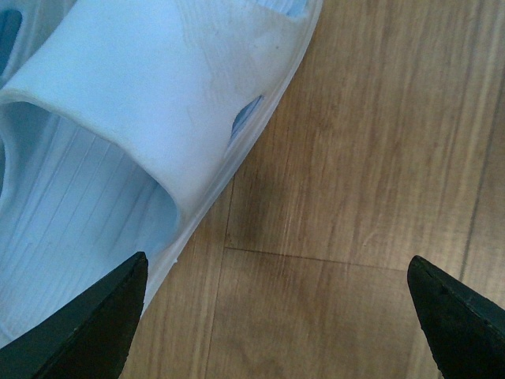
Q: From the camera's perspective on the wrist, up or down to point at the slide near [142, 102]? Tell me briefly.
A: Up in the wrist-cam view.
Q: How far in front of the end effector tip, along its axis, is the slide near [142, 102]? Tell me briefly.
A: Approximately 2.9 cm.
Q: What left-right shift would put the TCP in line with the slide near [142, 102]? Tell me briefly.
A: Roughly 4.5 cm left for the slide near [142, 102].
